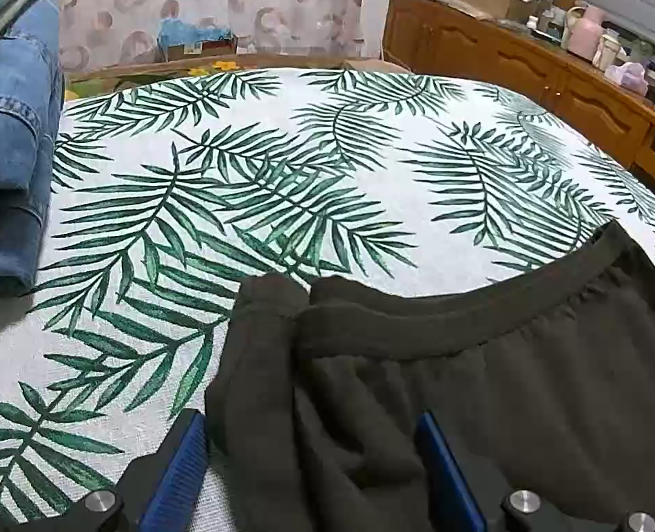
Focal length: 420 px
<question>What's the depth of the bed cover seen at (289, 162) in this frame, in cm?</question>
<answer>23.7 centimetres.</answer>
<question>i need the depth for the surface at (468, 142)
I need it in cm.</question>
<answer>30.2 centimetres.</answer>
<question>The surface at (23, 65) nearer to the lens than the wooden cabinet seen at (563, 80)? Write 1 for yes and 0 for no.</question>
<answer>1</answer>
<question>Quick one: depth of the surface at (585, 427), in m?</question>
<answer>0.126 metres.</answer>
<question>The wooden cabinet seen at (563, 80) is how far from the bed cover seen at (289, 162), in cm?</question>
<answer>140.4 centimetres.</answer>
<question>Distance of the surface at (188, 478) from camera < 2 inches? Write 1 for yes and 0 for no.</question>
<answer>0</answer>
